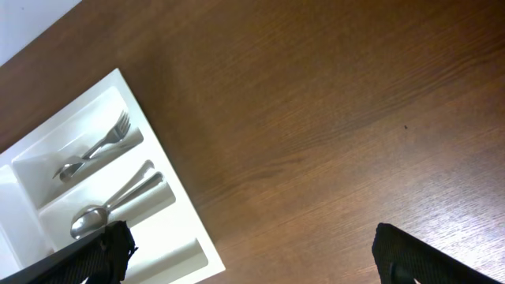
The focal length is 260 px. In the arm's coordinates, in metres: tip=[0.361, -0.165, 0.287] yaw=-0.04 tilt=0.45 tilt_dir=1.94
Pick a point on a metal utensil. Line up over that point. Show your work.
Metal utensil: at (116, 134)
Where the gripper would land: (288, 160)
Error right in the picture: about -0.288 m
Error up in the picture: about 0.037 m
Picture right, in the arm's axes = (cos(yaw), sin(yaw)) = (cos(-0.04), sin(-0.04)) = (0.999, -0.040)
Picture up, in the arm's axes = (-sin(yaw), cos(yaw)) = (0.040, 0.999)
Move = error right * picture right + error up * picture up = -0.288 * (0.999, -0.040) + 0.037 * (0.040, 0.999) = (-0.286, 0.048) m
New position = tip + move = (0.361, -0.165) + (-0.286, 0.048) = (0.075, -0.117) m
Length of the move = sqrt((-0.286)^2 + 0.048^2) = 0.290 m
Lined up before moving (within 0.02 m)? 0.290 >= 0.02, so no
